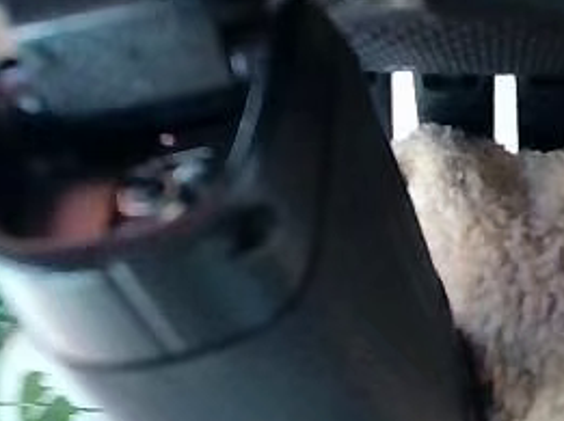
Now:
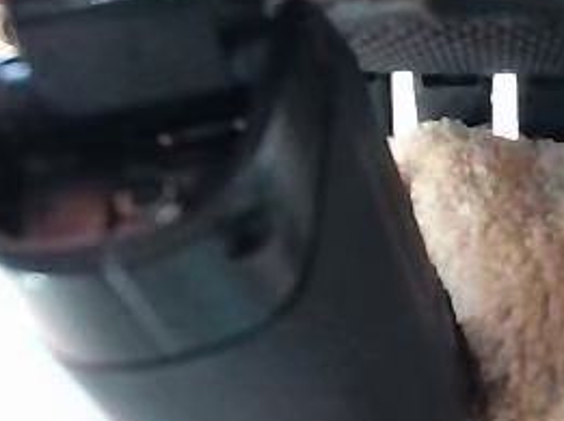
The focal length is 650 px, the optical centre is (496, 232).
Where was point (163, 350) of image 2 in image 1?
on the gripper
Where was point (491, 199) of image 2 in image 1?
moved
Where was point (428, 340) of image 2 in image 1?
on the gripper
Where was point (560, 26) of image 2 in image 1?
on the gripper
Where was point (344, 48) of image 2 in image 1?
on the gripper
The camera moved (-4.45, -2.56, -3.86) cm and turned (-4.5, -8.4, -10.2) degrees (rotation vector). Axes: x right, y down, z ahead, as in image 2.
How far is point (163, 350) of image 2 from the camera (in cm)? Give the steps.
Same point in image 1: it moves with the camera, so can't triangulate
Depth ~ 6.0 cm
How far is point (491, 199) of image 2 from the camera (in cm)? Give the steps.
Same point in image 1: it moved, so can't triangulate
Depth ~ 9.0 cm
